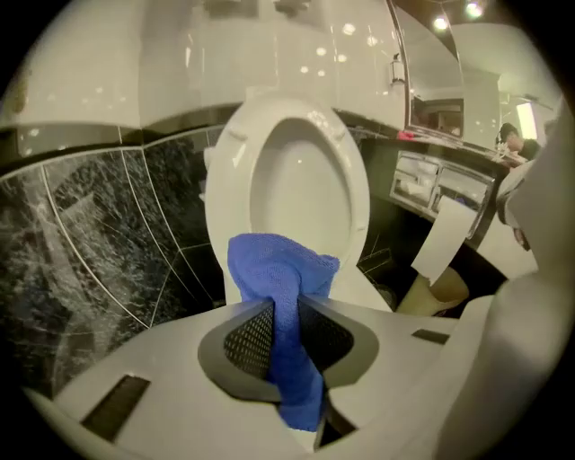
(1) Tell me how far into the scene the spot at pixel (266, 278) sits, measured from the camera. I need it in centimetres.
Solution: 10.0 centimetres
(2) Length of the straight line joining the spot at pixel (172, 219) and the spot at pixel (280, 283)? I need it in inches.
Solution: 21.2 inches
